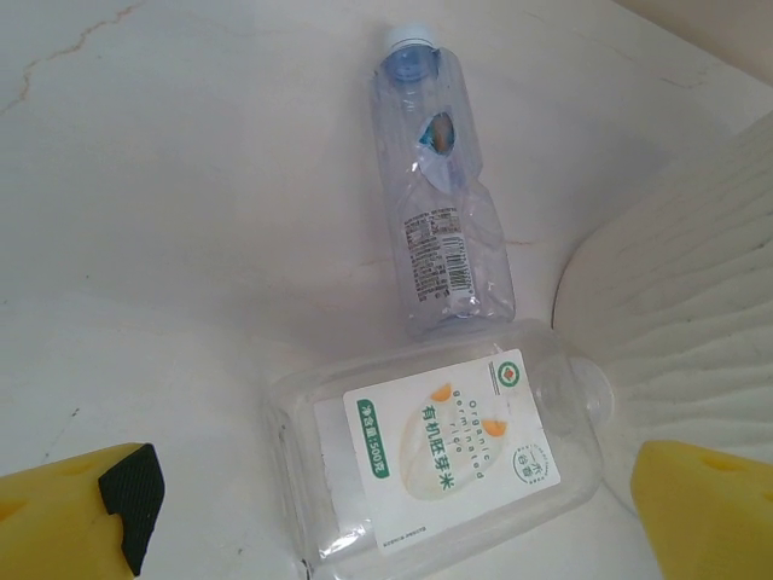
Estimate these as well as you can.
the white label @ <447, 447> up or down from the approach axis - down
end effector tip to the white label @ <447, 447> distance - 4.1 inches
